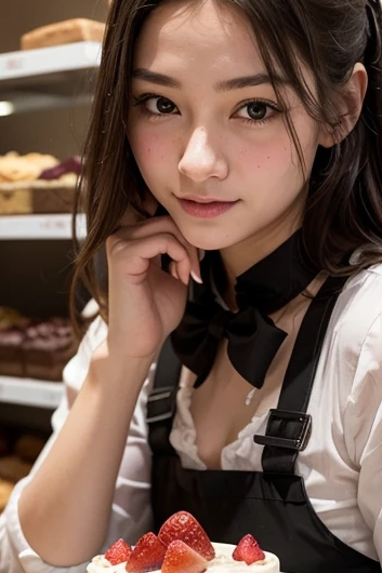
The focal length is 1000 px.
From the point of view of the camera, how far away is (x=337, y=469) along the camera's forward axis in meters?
1.20

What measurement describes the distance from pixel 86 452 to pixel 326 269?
409 mm

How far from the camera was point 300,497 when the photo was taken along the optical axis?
121 centimetres

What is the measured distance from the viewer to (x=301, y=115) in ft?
3.89

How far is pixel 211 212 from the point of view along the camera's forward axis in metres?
1.19

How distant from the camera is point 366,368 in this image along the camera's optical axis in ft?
3.83

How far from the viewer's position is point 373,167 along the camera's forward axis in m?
1.36

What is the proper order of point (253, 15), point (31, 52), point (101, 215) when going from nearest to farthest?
point (253, 15)
point (101, 215)
point (31, 52)

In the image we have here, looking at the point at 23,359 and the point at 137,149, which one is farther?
the point at 23,359

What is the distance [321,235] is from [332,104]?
0.18 metres

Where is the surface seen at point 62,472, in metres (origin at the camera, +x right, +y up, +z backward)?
(-0.18, -0.26, -1.38)

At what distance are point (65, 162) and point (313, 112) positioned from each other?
171 centimetres

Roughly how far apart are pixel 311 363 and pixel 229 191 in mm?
252

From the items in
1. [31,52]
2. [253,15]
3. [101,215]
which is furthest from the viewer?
[31,52]

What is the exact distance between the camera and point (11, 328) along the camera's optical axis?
9.92 ft

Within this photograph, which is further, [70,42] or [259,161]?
[70,42]

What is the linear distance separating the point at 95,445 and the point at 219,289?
0.30 m

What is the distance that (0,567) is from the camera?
4.94 feet

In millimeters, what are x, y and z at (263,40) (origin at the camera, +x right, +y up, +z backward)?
(83, 281, -1137)

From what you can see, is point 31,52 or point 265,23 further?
point 31,52

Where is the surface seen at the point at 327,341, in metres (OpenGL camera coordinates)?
(0.17, -0.07, -1.27)

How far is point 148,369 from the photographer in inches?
56.8

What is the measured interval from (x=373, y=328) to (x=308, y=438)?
0.53 feet
